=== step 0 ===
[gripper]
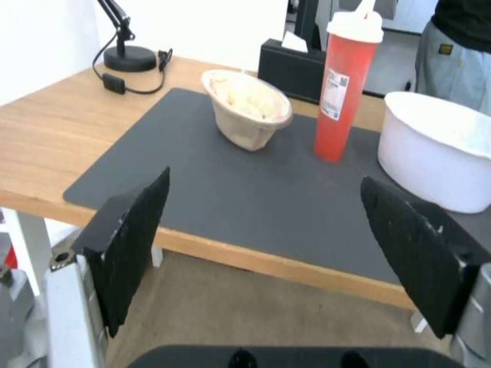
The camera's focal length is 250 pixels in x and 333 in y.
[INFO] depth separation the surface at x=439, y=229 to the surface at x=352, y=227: 0.266 meters.
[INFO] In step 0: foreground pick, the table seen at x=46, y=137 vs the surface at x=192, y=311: The table seen at x=46, y=137.
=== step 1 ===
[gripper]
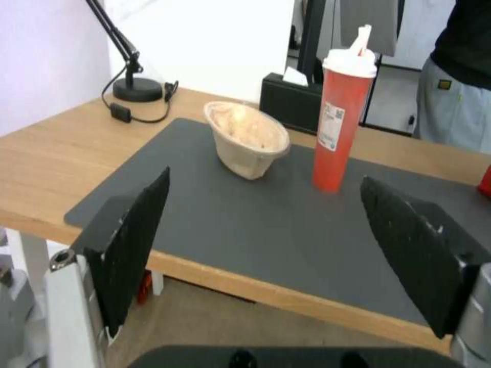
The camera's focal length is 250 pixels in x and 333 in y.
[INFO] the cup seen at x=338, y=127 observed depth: 0.422 meters.
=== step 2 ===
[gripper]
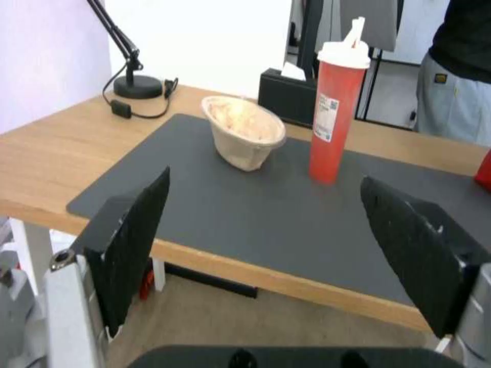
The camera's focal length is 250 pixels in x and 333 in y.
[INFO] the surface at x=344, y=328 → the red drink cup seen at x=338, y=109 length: 1.093 meters.
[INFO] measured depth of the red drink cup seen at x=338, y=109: 0.423 meters.
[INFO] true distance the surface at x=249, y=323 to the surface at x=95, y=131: 0.950 meters.
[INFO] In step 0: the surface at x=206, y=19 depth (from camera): 0.846 meters.
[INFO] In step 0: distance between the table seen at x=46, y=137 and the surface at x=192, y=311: 0.873 meters.
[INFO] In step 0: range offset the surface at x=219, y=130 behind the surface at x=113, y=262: 0.418 meters.
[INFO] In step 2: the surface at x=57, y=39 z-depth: 0.883 meters.
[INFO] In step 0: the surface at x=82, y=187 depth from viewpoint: 0.331 meters.
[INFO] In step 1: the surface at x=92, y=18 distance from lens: 0.949 meters.
